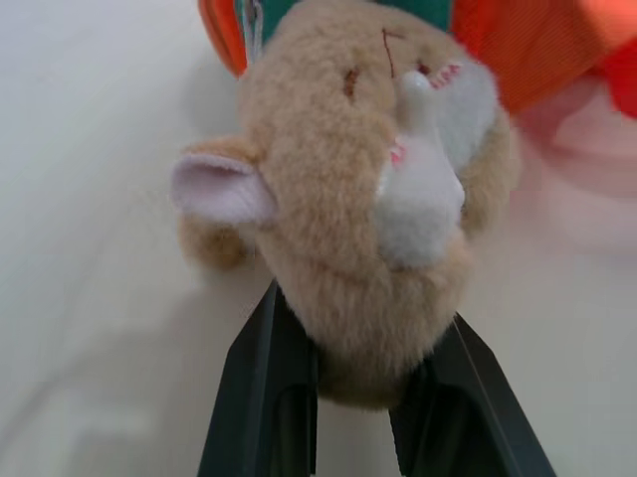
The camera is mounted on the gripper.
1. Locate the tan plush toy with one point. Write absent for anything that's not in the picture.
(363, 199)
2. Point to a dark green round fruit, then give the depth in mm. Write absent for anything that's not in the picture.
absent
3. Straight-line distance, the point at (285, 33) to the point at (424, 363)? I need it in mm.
69
4. What depth does the camera see the point at (400, 327) at? I need it in mm.
60
